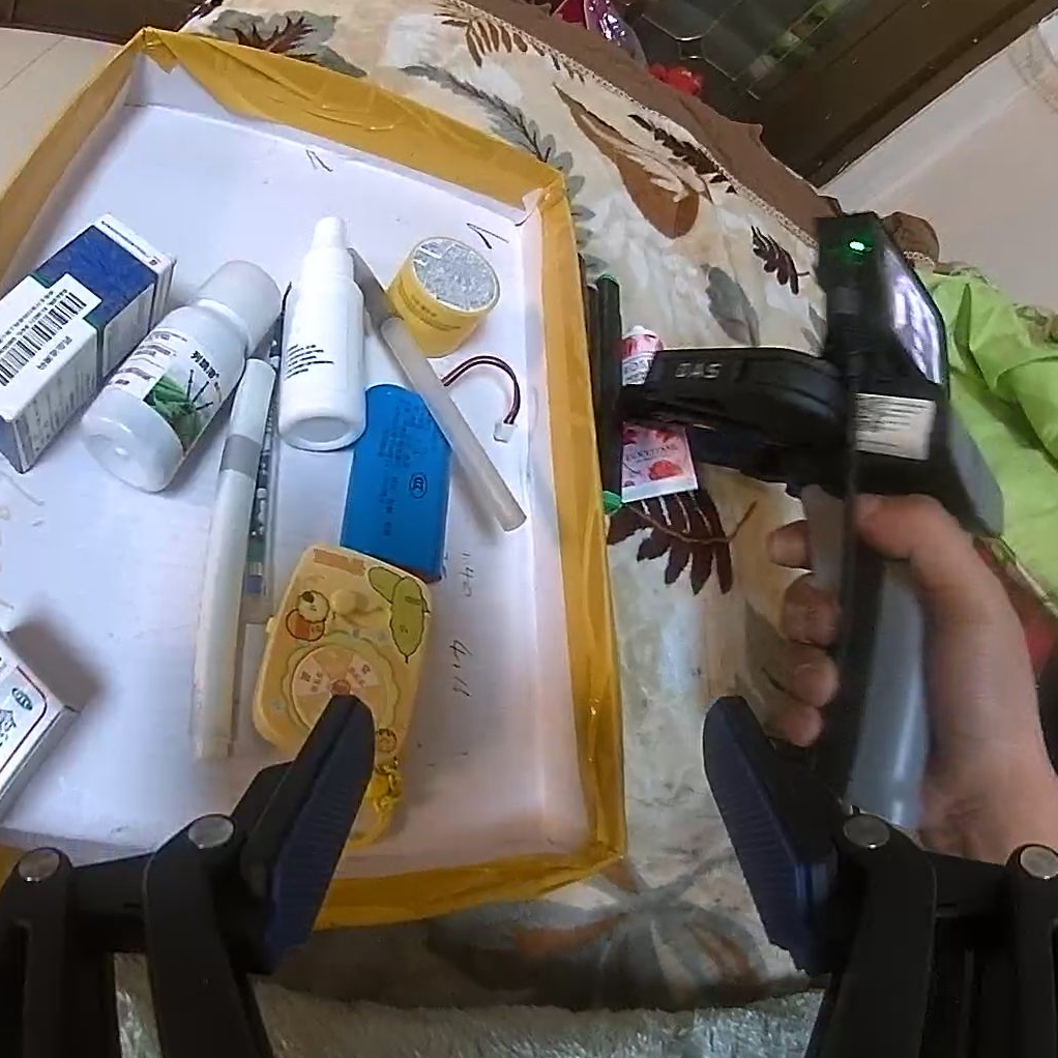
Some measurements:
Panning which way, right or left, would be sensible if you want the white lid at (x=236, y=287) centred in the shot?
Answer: left
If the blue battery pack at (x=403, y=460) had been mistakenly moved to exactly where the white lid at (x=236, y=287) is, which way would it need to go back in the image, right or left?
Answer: right
